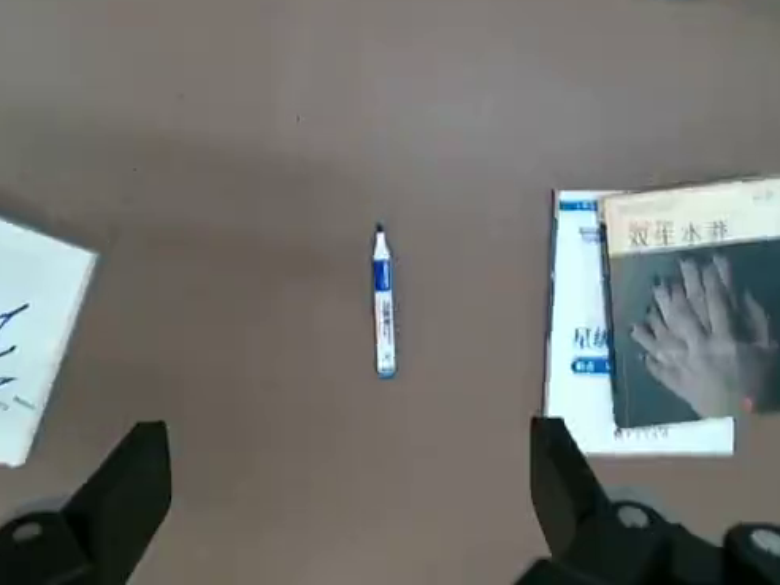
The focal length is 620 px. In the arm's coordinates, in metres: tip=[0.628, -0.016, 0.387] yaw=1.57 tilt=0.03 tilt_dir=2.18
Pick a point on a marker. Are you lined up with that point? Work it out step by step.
Marker: pixel (382, 302)
Spot straight below the gripper: (369, 226)
Offset right in the image: about 0.010 m
Offset up in the image: about -0.065 m
Image right, in the arm's axes = (cos(yaw), sin(yaw)) = (cos(1.57), sin(1.57)) = (0.001, 1.000)
Image up, in the arm's axes = (-sin(yaw), cos(yaw)) = (-1.000, 0.001)
Move = offset right * image right + offset up * image up = 0.010 * (0.001, 1.000) + (-0.065) * (-1.000, 0.001) = (0.065, 0.010) m
Target = tip + move = (0.628, -0.016) + (0.065, 0.010) = (0.693, -0.006) m
Length of the move = sqrt(0.065^2 + 0.010^2) = 0.066 m
Lined up (within 0.02 m)? 0.066 >= 0.02, so no
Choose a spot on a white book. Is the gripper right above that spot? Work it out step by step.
White book: pixel (576, 347)
Spot straight below the gripper: (369, 226)
Offset right in the image: about 0.182 m
Offset up in the image: about -0.109 m
Image right, in the arm's axes = (cos(yaw), sin(yaw)) = (cos(1.57), sin(1.57)) = (0.001, 1.000)
Image up, in the arm's axes = (-sin(yaw), cos(yaw)) = (-1.000, 0.001)
Move = offset right * image right + offset up * image up = 0.182 * (0.001, 1.000) + (-0.109) * (-1.000, 0.001) = (0.109, 0.182) m
Target = tip + move = (0.628, -0.016) + (0.109, 0.182) = (0.737, 0.166) m
Length of the move = sqrt(0.109^2 + 0.182^2) = 0.212 m
Lined up (within 0.02 m)? 0.212 >= 0.02, so no
